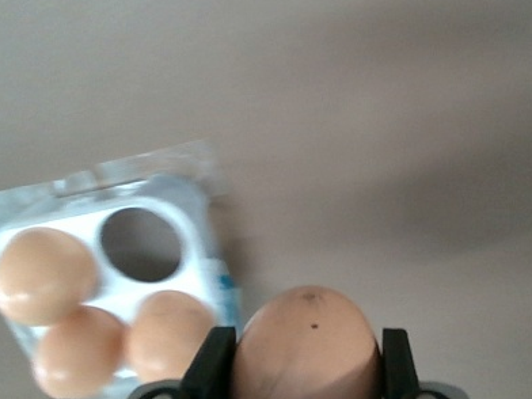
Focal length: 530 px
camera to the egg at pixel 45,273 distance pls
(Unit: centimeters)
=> It's 23.3 centimeters away.
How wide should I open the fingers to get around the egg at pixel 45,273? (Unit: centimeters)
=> I'd put it at 4.1 centimeters.
